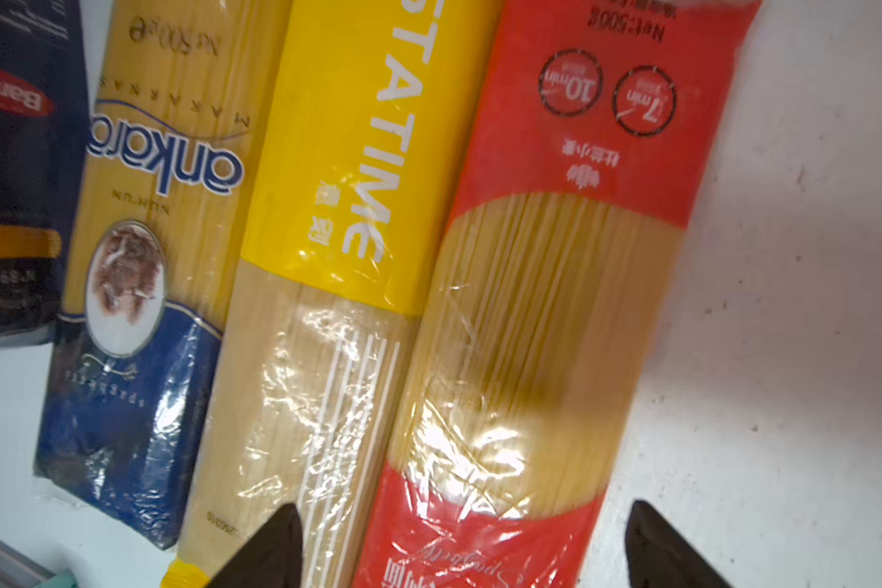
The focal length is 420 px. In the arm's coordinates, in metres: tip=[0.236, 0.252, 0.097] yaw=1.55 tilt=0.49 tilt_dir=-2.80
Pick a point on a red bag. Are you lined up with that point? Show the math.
Red bag: pixel (582, 204)
Where the gripper would land: (497, 430)
Gap right in the image ≈ 0.030 m
Gap up in the image ≈ 0.078 m
Image right, in the arm's axes = (cos(yaw), sin(yaw)) = (cos(1.55), sin(1.55)) = (0.021, 1.000)
Image up, in the arm's axes = (-sin(yaw), cos(yaw)) = (-1.000, 0.021)
Move = gap right · image right + gap up · image up = 0.030 · (0.021, 1.000) + 0.078 · (-1.000, 0.021) = (-0.077, 0.032) m
Goal = tip + move = (0.236, 0.252) + (-0.077, 0.032) = (0.159, 0.284) m
Distance to move = √((-0.077)² + 0.032²) = 0.083 m
Lined up (within 0.02 m)? 0.083 ≥ 0.02, so no
